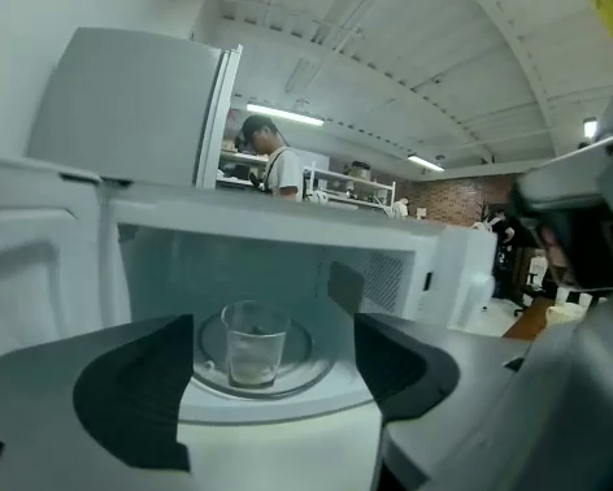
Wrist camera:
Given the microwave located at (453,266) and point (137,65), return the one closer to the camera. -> the microwave located at (453,266)
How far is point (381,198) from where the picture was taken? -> 424.2 cm
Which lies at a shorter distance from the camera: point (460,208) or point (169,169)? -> point (169,169)
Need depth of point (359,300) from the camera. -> 29.5 cm
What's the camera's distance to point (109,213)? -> 9.6 cm
